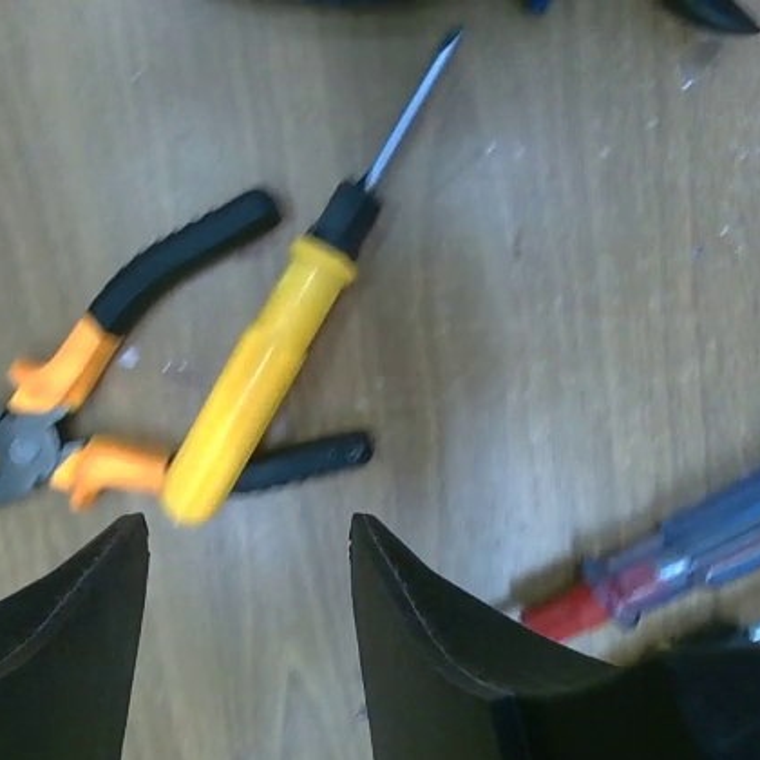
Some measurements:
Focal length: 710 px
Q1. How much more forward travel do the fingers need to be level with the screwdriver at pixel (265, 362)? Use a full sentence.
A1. In the pointing direction, the distance still to close between the jaws and the screwdriver at pixel (265, 362) is 2.0 inches.

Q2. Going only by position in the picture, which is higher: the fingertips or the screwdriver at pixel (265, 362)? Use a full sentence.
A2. In the picture, the screwdriver at pixel (265, 362) appears higher than the fingertips.

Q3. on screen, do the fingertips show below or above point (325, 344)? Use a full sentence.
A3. In the picture, the fingertips are below point (325, 344).

